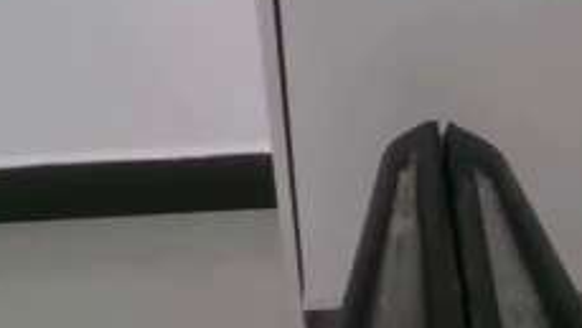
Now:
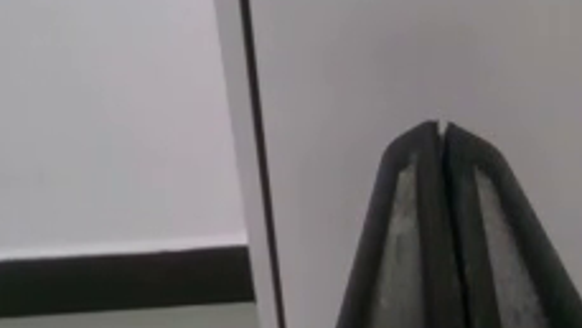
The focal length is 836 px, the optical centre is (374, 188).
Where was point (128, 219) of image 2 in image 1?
[155, 127]
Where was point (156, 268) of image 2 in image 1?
[179, 173]
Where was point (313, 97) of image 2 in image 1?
out of view
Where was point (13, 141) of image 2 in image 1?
[59, 51]
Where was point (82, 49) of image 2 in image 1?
out of view
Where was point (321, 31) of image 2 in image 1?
out of view
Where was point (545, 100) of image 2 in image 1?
out of view
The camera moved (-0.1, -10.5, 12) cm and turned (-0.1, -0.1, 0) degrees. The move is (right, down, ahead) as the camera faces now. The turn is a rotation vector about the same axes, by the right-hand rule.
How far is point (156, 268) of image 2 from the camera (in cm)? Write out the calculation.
Same point in image 1: (179, 173)
Lens distortion: small
Corrected for the turn = (179, 173) rotated by (0.1, 0.1, 0) degrees = (181, 172)
Parallax in y = 172 - 268 = -96 px
Pixels from centre = 172 - 188 = -16 px
Depth = (focal length * move down - pixels from centre * move ahead) / parallax = (836 * (-10.5) - (-16) * 12) / (-96) = (-8778 - (-192)) / (-96) = -8586 / (-96) = 89.4 cm
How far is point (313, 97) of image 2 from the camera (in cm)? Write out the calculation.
Same point in image 1: out of view, so can't triangulate
Estimated depth: about 38.2 cm
